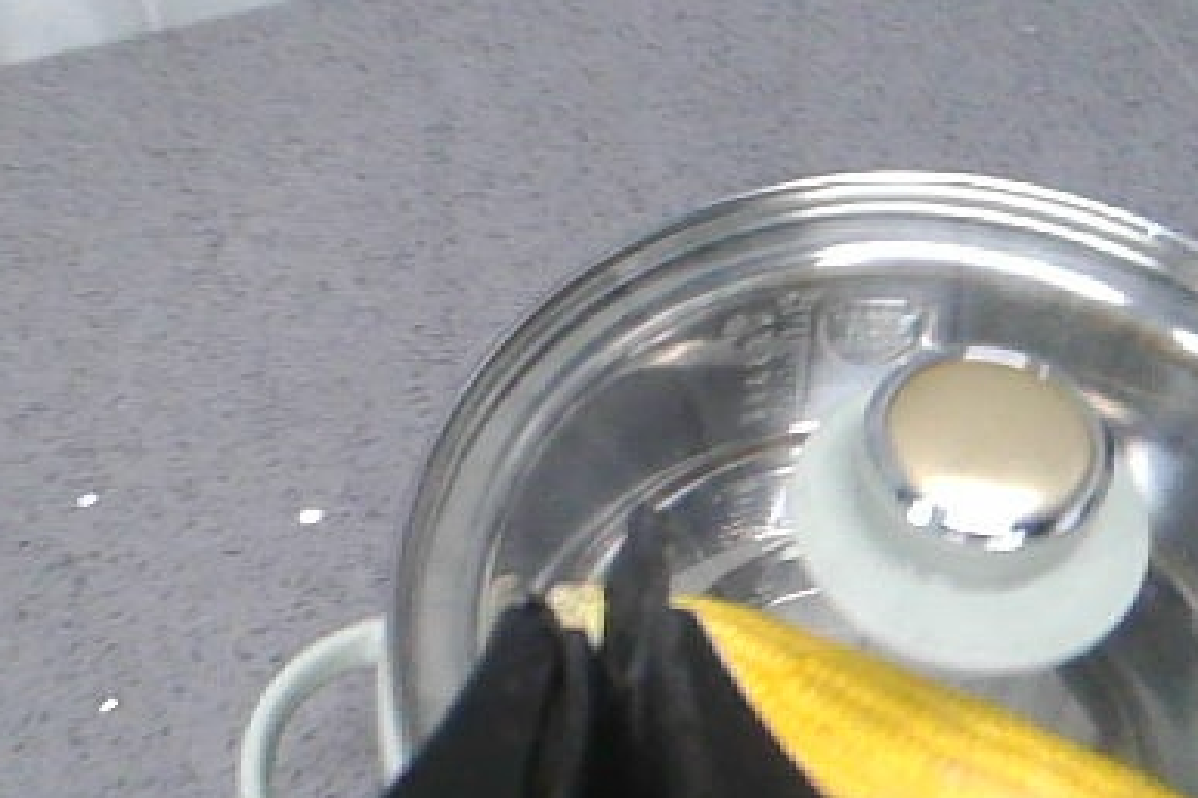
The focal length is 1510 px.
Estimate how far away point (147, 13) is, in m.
0.639
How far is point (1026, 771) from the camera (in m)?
0.345
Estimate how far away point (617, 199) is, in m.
0.585
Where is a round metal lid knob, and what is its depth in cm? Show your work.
Location: (989, 453)
Edge pixels: (890, 483), (1092, 412)
Span in pixels = sqrt((1092 - 890)^2 + (483 - 412)^2) = 214 px
True span: about 4.1 cm
Depth = focal length * true span / span in pixels = 1510 * 4.1 / 214 = 28.9 cm
